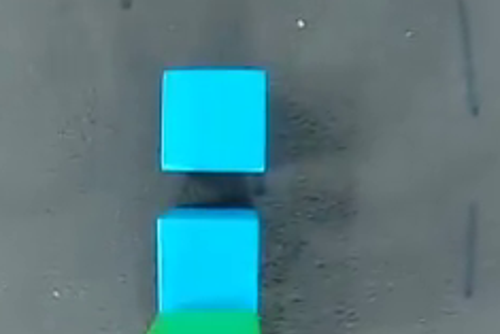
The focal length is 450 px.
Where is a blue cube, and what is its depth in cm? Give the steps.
Position in the image: (213, 120)
Edge pixels: (162, 120), (264, 120)
Span in the image = 264 - 162 = 102 px
True span ~ 2.9 cm
Distance from the camera = focal length * true span / span in the image = 450 * 2.9 / 102 = 12.8 cm
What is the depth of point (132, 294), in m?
0.164
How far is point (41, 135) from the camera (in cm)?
16.1
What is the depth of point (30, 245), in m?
0.165
